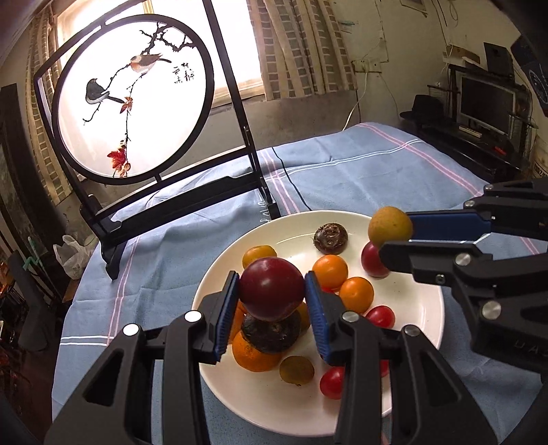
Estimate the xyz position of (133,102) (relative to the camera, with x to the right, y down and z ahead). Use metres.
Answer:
(-0.216, -0.193, 0.236)

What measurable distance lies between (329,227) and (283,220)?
2.48 inches

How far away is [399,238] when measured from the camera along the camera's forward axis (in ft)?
0.313

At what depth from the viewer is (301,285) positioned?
11.0 centimetres

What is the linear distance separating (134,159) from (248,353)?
0.332 meters

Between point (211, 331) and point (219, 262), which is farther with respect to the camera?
point (219, 262)

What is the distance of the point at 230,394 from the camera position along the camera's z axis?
0.131 meters

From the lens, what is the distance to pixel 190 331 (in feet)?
0.222

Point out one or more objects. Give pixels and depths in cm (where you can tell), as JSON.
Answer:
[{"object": "blue striped cloth", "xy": [360, 171], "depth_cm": 39.6}, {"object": "dark red plum", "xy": [271, 288], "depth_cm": 10.2}, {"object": "fruit", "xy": [389, 226], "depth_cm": 9.7}, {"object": "monitor", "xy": [486, 103]}, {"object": "white plate", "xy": [421, 308], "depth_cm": 15.6}]

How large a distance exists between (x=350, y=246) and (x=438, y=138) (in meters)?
1.029

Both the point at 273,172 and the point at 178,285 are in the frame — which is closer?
the point at 178,285

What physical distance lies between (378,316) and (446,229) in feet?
0.338

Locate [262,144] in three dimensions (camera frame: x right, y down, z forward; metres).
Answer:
(-0.045, -0.413, 1.026)

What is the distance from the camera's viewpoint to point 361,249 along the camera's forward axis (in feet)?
0.797

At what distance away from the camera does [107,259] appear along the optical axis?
1.037ft

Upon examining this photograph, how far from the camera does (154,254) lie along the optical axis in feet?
1.096

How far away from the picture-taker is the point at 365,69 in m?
0.825

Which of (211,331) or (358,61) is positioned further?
(358,61)
